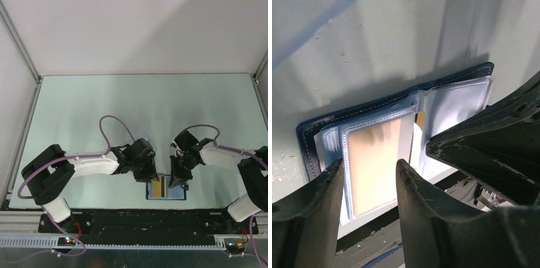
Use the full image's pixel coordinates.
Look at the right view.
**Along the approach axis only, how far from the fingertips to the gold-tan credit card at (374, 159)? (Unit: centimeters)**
The gold-tan credit card at (374, 159): 1.2 centimeters.

